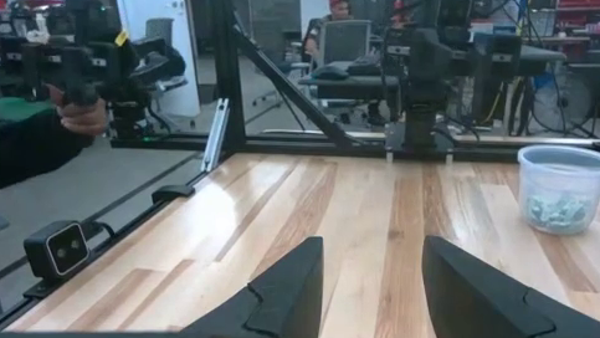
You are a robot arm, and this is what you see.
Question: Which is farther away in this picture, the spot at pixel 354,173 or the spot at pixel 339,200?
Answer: the spot at pixel 354,173

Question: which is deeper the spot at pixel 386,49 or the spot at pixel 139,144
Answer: the spot at pixel 139,144

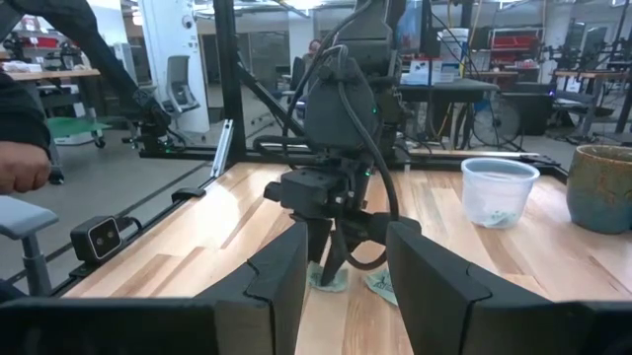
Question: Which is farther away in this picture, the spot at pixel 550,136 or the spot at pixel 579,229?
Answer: the spot at pixel 550,136

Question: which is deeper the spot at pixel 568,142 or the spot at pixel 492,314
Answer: the spot at pixel 568,142

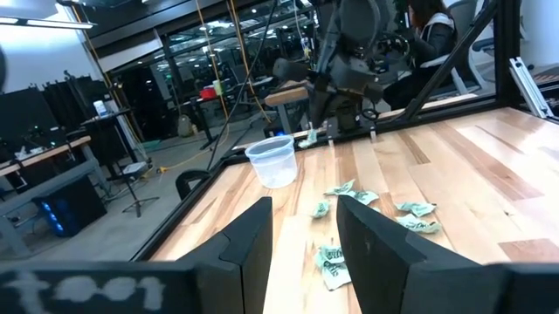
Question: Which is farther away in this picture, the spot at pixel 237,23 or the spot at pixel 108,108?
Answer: the spot at pixel 237,23

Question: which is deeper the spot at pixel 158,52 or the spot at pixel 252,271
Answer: the spot at pixel 158,52

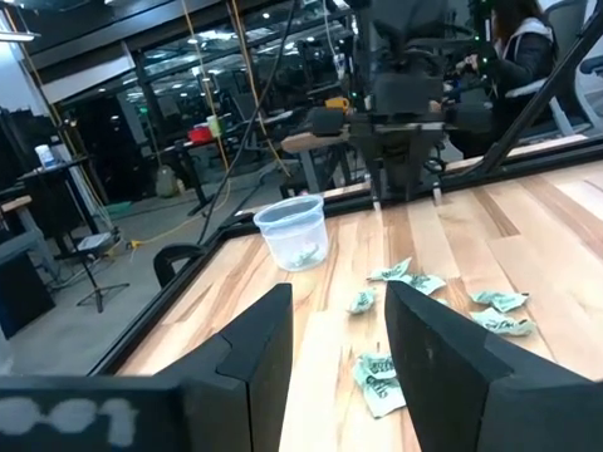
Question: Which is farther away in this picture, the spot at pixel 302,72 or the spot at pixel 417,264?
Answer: the spot at pixel 302,72

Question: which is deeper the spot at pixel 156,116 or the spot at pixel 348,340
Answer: the spot at pixel 156,116

